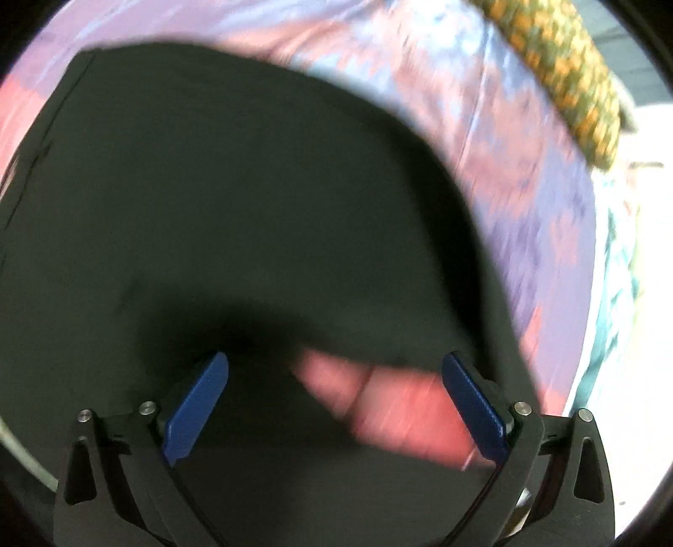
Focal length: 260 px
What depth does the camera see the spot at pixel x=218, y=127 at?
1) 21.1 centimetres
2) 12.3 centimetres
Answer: 2
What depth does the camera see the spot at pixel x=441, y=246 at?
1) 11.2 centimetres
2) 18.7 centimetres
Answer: 2
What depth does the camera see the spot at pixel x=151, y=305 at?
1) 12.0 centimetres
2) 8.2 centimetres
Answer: 1
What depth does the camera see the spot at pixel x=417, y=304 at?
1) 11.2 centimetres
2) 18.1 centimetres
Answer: 2
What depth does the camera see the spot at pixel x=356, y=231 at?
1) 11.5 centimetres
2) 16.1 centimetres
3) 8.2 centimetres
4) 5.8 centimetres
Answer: 2
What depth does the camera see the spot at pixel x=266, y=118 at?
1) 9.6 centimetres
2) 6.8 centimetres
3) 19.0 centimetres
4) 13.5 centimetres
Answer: 4
